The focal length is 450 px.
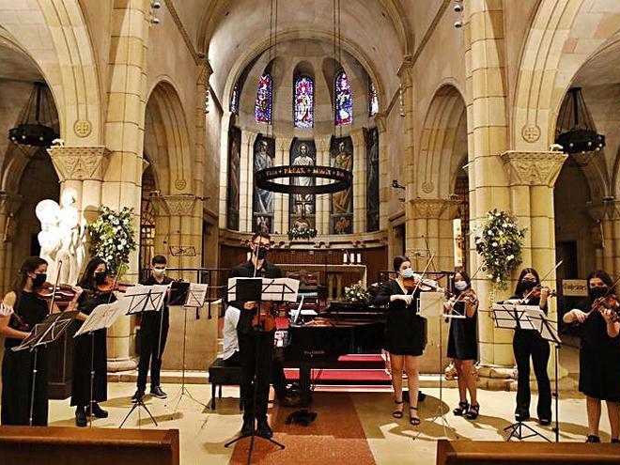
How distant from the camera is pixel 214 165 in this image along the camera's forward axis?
1622 centimetres

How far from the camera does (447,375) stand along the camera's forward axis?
669cm

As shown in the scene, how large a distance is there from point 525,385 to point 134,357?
570 cm

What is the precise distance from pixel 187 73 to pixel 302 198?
30.3 ft

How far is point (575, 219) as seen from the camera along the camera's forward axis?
1458 cm

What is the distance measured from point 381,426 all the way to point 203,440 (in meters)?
1.81

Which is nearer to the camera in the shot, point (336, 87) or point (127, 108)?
point (127, 108)

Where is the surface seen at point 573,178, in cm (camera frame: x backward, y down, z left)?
(-1457, -168, -825)

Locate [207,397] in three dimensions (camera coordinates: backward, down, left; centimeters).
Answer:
(-571, 210, 131)

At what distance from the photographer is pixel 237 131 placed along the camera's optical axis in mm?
19979

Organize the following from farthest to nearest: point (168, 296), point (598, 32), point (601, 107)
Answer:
point (601, 107) → point (598, 32) → point (168, 296)

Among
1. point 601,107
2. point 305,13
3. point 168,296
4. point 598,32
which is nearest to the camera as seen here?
point 168,296

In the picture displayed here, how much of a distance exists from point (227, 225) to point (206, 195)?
4142mm

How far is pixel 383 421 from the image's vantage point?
491 centimetres

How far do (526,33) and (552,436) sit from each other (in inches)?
214

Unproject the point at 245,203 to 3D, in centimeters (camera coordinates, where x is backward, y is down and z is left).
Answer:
(-2034, -131, 292)

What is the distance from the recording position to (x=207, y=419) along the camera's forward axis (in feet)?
15.9

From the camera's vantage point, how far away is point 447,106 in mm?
10699

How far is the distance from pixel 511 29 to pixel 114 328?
7.67 meters

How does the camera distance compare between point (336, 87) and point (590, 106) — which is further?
point (336, 87)

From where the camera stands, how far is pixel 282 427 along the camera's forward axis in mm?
4637

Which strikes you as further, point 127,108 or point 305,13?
point 305,13

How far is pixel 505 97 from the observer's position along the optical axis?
23.9 ft
